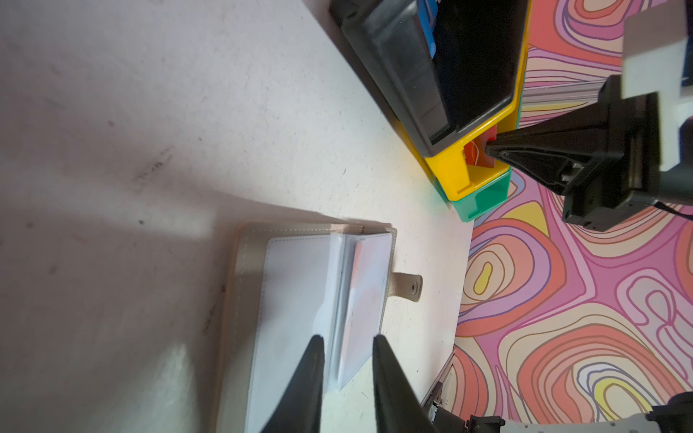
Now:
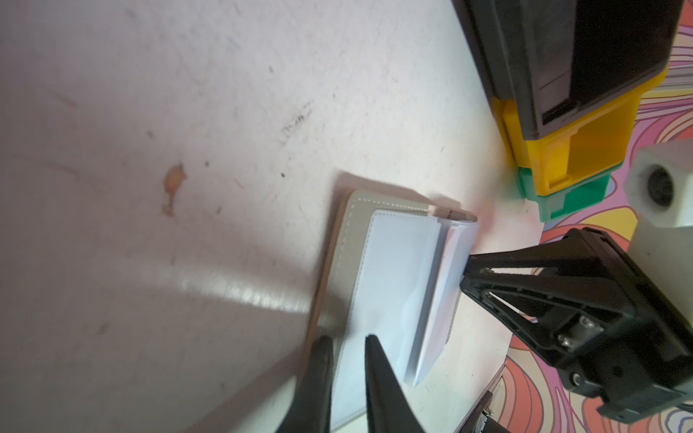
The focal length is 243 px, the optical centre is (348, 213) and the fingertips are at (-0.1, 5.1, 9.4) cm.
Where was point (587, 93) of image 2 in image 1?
[463, 118]
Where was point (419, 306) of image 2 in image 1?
[333, 319]
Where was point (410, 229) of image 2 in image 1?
[312, 249]
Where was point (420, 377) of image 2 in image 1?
[343, 384]
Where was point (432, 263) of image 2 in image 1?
[341, 277]
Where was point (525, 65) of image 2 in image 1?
[401, 99]
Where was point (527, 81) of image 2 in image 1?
[407, 112]
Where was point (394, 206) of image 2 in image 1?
[293, 231]
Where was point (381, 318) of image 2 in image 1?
[289, 341]
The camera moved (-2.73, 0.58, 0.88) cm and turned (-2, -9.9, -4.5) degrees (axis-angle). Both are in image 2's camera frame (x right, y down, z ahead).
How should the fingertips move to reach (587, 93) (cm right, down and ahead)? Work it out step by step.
In image 1: (463, 118)
Lens distortion: small
With the camera's turn undone = (463, 118) rotated by (2, 9.9, 4.5) degrees = (531, 109)
Shift in x = 531 - 587 = -56 px
Pixels from centre = 531 - 348 = 183 px
Depth = (focal length × move right - pixels from centre × move ahead) / shift = (243 × (-2.73) - 183 × 0.88) / (-56) = (-663.39 - 161.04) / (-56) = -824.43 / (-56) = 14.7 cm
Right of the camera ≈ 14.6 cm
Down from the camera ≈ -6.8 cm
Offset = (right, down, depth) - fingertips = (14.6, -6.8, 14.7) - (-0.1, 5.1, 9.4) = (14.7, -11.9, 5.3) cm
Between the fingers? no
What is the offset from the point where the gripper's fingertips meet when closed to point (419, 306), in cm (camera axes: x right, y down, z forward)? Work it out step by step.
In image 1: (333, 319)
Lens distortion: small
With the camera's turn undone = (333, 319) rotated by (2, 9.9, 4.5) degrees = (367, 309)
Shift in x = 367 - 419 = -52 px
Pixels from centre = 367 - 348 = 19 px
Depth = (focal length × move right - pixels from centre × move ahead) / shift = (243 × (-2.73) - 19 × 0.88) / (-52) = (-663.39 - 16.72) / (-52) = -680.11 / (-52) = 13.1 cm
Right of the camera ≈ 3.9 cm
Down from the camera ≈ 4.7 cm
Offset = (right, down, depth) - fingertips = (3.9, 4.7, 13.1) - (-0.1, 5.1, 9.4) = (4.0, -0.4, 3.7) cm
Between the fingers? no
